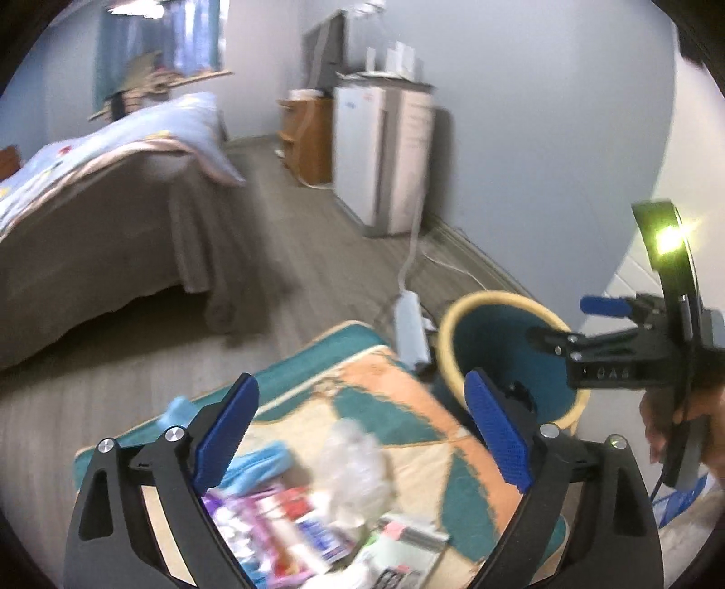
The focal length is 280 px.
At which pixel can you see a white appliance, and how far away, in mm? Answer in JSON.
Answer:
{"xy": [380, 153], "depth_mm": 833}

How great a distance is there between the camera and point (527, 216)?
26.63 inches

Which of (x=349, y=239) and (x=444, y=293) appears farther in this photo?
(x=349, y=239)

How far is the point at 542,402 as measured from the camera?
0.409m

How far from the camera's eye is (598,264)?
50.4 cm

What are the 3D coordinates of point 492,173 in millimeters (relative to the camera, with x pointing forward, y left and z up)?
(741, -402, 391)

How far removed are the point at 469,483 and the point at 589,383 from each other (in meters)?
0.198

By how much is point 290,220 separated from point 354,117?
1.675 feet

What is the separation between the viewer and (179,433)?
0.208ft

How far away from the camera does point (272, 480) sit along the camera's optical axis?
0.727 feet

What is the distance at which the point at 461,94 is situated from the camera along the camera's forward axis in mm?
712

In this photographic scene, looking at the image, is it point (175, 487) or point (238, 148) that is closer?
point (175, 487)

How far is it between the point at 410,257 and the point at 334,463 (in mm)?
828

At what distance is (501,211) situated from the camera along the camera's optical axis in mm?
761

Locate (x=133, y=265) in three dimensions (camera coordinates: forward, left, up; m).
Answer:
(0.488, 0.541, 0.079)

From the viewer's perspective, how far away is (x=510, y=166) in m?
0.665

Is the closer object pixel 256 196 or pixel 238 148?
pixel 256 196

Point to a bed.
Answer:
(91,213)

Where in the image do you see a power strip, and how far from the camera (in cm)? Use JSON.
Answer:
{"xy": [410, 325], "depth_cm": 65.6}

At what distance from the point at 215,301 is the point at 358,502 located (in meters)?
0.597
